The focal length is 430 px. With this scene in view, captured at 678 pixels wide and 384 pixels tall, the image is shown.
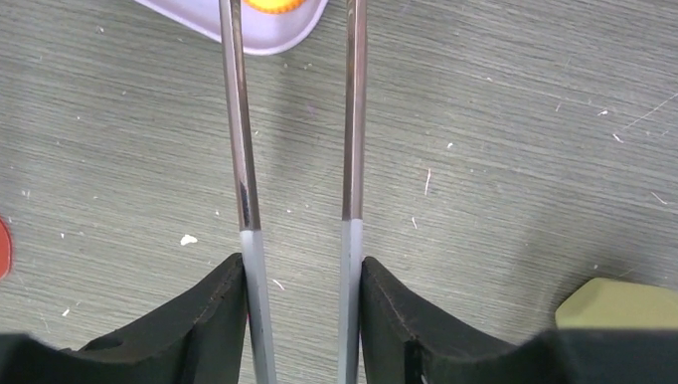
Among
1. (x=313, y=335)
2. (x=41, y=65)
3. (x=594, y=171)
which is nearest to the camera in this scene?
(x=41, y=65)

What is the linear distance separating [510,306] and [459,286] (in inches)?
1.49

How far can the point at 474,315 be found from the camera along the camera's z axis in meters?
0.288

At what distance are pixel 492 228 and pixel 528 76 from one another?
0.297 feet

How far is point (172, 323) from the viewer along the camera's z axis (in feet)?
0.268

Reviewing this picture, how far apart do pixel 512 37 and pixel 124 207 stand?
24.8 cm

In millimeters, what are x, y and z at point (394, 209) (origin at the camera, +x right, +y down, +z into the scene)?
(33, 11, 267)

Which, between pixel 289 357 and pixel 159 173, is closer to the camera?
pixel 159 173

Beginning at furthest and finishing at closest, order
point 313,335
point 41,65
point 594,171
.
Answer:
point 313,335 → point 594,171 → point 41,65

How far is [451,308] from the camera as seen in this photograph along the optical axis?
0.286m

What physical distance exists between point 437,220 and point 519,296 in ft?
0.255

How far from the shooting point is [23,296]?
276 mm

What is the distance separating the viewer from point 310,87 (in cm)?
24.6

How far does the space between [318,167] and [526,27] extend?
0.136 metres

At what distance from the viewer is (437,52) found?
243 mm

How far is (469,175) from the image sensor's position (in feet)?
0.861

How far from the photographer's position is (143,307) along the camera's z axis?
0.280 m

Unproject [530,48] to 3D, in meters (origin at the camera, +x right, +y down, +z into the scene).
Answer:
(0.104, -0.078, 0.244)

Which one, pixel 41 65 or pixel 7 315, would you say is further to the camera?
pixel 7 315

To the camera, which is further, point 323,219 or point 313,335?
point 313,335

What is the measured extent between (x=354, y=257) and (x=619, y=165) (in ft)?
0.683

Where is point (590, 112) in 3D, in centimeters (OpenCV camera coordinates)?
(14.2, -4.5, 25.5)

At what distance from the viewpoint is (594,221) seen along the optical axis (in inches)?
10.72
